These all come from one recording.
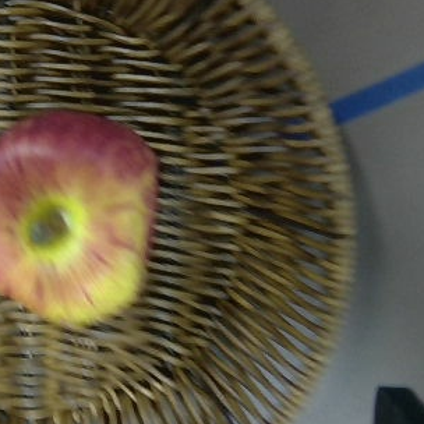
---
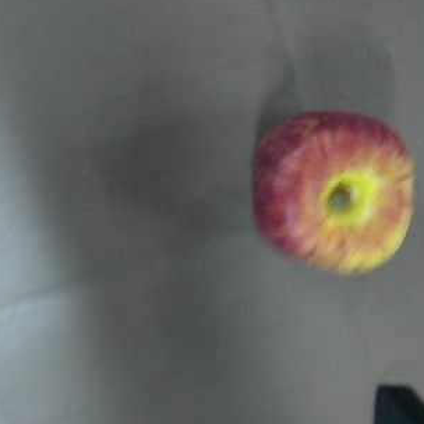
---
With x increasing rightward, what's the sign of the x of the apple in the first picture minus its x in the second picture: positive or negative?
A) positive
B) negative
B
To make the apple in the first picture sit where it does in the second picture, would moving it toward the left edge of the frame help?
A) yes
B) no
B
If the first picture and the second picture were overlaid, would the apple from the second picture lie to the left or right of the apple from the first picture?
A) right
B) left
A
